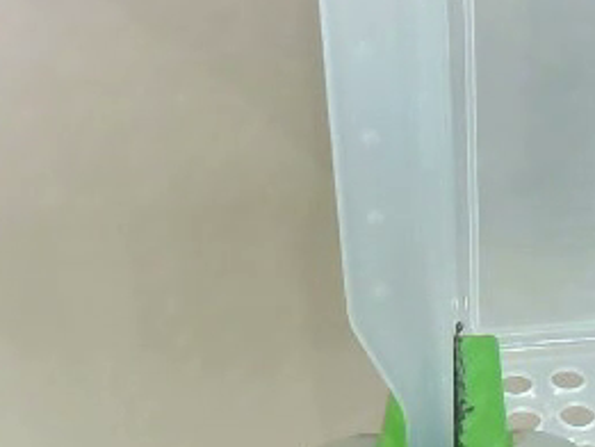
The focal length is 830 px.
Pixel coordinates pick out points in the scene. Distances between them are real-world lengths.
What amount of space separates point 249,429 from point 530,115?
0.413 ft

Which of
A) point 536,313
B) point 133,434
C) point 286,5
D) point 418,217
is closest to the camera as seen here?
point 418,217

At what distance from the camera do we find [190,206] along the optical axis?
215mm

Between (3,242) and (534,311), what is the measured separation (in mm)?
151

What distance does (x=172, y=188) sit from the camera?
0.698 feet

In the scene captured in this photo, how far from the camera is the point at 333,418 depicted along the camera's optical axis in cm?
23.9

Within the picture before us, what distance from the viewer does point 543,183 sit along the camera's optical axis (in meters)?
0.20

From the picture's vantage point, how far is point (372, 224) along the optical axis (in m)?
0.10

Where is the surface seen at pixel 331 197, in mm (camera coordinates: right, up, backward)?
(8, 6, -206)

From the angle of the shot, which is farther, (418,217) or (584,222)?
(584,222)

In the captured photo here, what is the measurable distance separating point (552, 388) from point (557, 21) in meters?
0.09

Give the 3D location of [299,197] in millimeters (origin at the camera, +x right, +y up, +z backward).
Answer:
(0, 6, -207)

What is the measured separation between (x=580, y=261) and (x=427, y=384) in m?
0.11

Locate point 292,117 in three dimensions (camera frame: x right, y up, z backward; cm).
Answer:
(-0.1, 2.5, -19.8)

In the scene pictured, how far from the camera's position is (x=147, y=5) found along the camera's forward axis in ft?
0.63

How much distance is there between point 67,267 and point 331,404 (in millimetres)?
85

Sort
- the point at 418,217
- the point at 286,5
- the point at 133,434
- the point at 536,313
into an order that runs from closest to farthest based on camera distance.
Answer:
1. the point at 418,217
2. the point at 286,5
3. the point at 536,313
4. the point at 133,434

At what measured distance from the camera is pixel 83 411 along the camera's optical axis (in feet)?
0.84

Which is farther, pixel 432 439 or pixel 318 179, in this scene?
pixel 318 179

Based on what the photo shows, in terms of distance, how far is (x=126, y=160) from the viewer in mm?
212

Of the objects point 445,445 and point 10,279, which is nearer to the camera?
point 445,445

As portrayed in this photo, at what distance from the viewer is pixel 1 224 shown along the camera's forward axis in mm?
230
